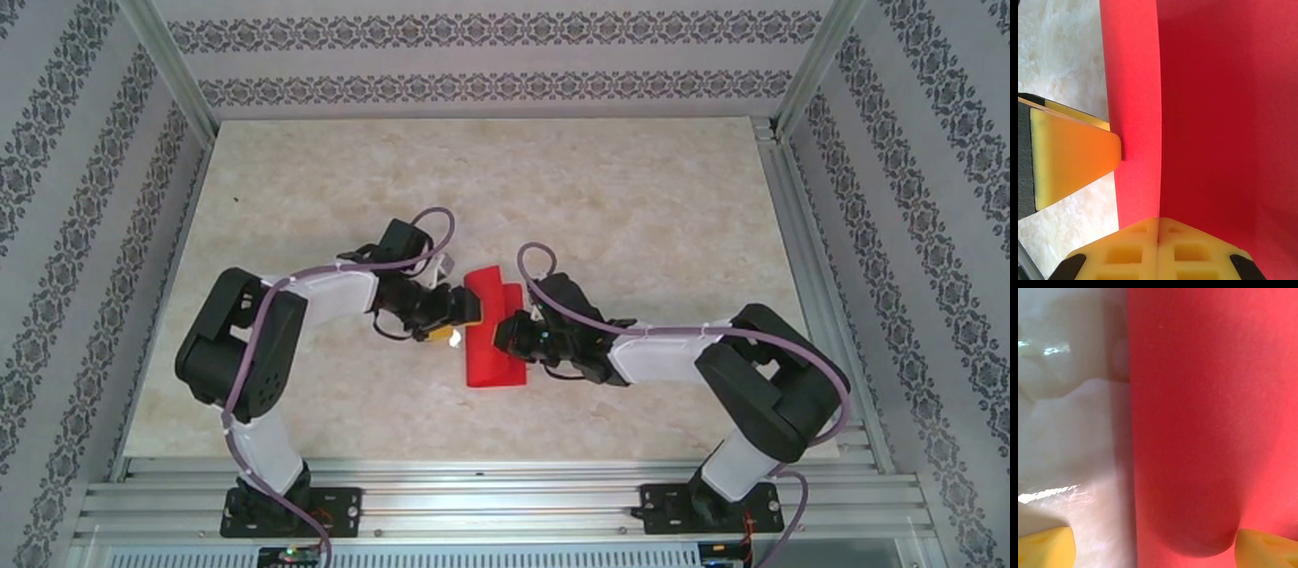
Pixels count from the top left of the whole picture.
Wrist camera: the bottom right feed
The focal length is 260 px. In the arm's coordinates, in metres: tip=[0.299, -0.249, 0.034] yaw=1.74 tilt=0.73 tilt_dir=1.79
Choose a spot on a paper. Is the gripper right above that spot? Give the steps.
Paper: pixel (1229, 418)
Spot straight below the gripper: (1145, 531)
Offset right in the image ≈ 0.018 m
Offset up in the image ≈ 0.046 m
Image right, in the arm's axes = (cos(yaw), sin(yaw)) = (cos(1.74), sin(1.74)) = (-0.168, 0.986)
Image up, in the arm's axes = (-sin(yaw), cos(yaw)) = (-0.986, -0.168)
Move = offset right × image right + offset up × image up = 0.018 × (-0.168, 0.986) + 0.046 × (-0.986, -0.168) = (-0.048, 0.010) m
Target = tip + move = (0.299, -0.249) + (-0.048, 0.010) = (0.251, -0.239) m
Length of the move = √((-0.048)² + 0.010²) = 0.049 m
Lined up (within 0.02 m)? 0.049 ≥ 0.02, so no
